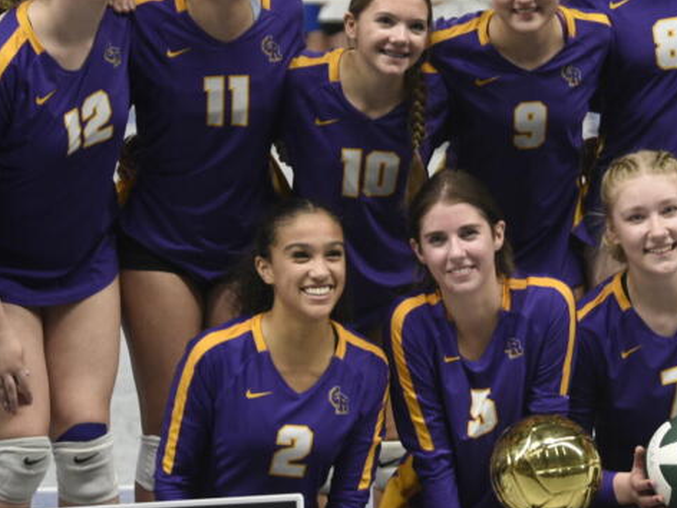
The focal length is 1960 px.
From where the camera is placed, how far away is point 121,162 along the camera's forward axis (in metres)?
4.51

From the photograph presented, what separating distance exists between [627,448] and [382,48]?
1.02m

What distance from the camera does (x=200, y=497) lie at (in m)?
4.14

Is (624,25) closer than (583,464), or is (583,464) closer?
(583,464)

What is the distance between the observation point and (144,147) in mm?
4468

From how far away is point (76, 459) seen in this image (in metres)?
4.26

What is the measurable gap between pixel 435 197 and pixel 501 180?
1.70 ft

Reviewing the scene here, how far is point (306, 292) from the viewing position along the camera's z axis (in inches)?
157

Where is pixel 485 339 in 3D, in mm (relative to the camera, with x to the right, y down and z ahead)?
(311, 180, 4127)

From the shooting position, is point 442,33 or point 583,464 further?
point 442,33

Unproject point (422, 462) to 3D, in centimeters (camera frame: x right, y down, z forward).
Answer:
(17, 44, 407)

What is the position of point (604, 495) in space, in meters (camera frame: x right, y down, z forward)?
(0.56, 0.51, 4.08)

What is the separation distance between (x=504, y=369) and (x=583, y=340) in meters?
0.20

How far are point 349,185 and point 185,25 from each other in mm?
510

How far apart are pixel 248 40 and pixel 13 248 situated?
70 cm

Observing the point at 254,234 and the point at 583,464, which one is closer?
the point at 583,464

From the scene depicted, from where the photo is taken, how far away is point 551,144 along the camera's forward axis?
4.53 meters

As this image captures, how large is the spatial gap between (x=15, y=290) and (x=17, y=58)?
50cm

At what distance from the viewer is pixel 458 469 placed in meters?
4.18

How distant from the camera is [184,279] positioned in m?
4.43

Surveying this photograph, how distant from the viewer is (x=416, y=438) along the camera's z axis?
4.09 m
